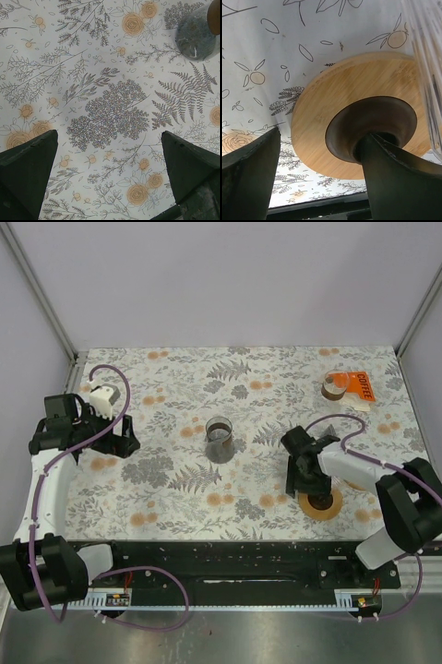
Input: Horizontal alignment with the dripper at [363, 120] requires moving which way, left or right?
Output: right
